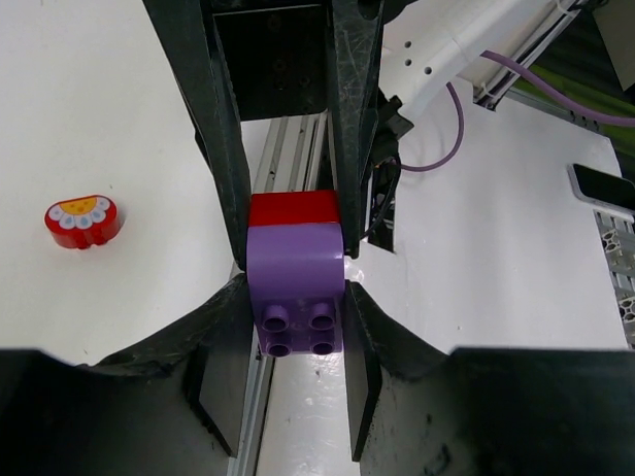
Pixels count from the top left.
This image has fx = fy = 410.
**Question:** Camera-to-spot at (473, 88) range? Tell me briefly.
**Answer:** Approximately 74.8 cm.

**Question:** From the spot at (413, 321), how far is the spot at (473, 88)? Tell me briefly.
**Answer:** 48.9 cm or so.

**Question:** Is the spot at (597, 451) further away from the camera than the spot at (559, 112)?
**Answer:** No.

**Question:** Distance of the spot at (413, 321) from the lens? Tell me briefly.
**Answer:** About 49.1 cm from the camera.

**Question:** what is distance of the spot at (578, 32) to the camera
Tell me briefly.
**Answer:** Approximately 322.1 cm.

